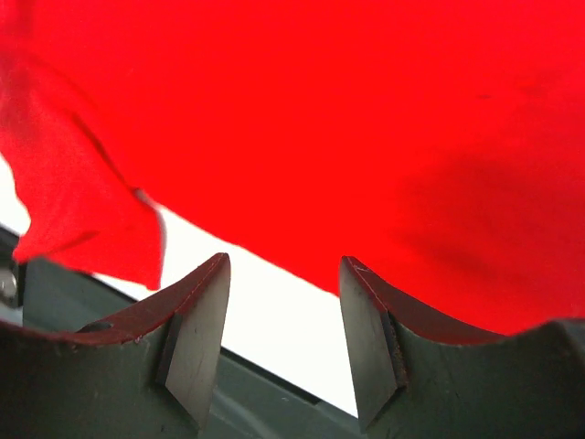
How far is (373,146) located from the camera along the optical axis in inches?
8.57

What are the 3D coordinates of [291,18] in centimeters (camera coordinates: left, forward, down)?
(0.0, 21.5, -12.0)

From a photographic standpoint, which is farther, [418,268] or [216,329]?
[418,268]

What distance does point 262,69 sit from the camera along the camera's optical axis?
230mm

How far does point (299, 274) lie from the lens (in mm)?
260

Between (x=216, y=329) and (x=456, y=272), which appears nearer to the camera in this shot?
(x=216, y=329)

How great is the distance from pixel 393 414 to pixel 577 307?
0.622 feet

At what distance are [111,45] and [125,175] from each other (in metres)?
0.098

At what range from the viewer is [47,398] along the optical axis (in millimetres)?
42

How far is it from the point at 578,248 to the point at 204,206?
23.7 cm

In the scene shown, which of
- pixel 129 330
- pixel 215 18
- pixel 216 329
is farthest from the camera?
pixel 215 18

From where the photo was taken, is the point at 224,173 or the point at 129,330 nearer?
the point at 129,330

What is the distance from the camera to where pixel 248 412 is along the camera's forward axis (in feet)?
1.006

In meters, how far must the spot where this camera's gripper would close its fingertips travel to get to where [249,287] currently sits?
0.137

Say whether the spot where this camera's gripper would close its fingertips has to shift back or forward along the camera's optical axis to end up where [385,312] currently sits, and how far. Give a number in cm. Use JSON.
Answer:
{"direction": "back", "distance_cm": 6.4}

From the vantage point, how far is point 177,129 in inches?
10.41

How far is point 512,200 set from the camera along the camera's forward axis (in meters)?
0.200

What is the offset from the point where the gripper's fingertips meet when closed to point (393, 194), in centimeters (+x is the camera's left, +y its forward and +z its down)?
(-6.6, 7.2, -3.3)

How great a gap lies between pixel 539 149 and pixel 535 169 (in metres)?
0.011

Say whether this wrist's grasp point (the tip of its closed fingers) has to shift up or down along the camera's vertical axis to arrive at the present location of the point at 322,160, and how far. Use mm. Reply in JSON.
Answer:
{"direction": "up", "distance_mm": 56}

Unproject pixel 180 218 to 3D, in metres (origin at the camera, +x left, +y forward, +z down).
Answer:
(0.087, 0.286, 0.000)

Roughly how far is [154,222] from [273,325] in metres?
0.127

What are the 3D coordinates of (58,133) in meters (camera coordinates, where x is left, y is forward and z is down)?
(0.201, 0.308, -0.074)

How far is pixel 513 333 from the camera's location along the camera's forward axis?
0.215 m

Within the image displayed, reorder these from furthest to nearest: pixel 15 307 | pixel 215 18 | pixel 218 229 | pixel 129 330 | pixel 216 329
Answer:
pixel 15 307 → pixel 218 229 → pixel 215 18 → pixel 216 329 → pixel 129 330

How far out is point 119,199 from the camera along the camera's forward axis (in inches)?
11.67

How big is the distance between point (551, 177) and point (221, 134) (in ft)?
0.660
